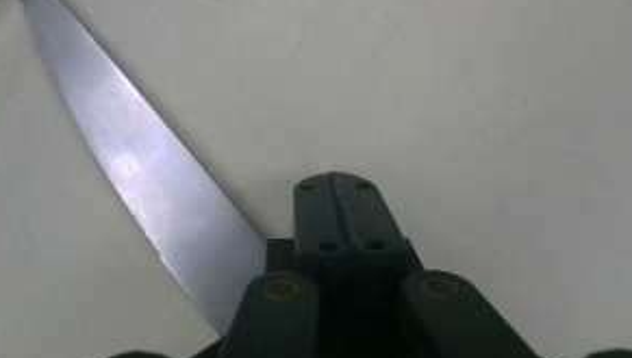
### What's the camera's distance to the point at <274, 118>, in cm?
11.6 cm

### How far off is the point at <5, 261> from whoever took this picture, in cm?
10.8 cm

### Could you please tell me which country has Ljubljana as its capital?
Slovenia

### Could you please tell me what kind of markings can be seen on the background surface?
It has faint, small speckles scattered across it.

### Would you say the point at <452, 14> lies more than 6 cm from where the camera is? Return a boolean.
true

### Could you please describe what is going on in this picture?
A dark robot gripper reaches in from the bottom of the view over a pale surface. A knife with a shiny, serrated metal blade extends from beside the gripper towards the upper left. The rest of the surface looks empty.

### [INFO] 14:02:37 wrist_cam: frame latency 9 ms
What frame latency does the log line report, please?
9 ms

### Where along the depth axis is the knife @ <142, 185>, counting from the camera, in cm?
11.2 cm

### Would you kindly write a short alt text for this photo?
A black gripper beside a silver serrated knife blade on a pale, speckled surface.

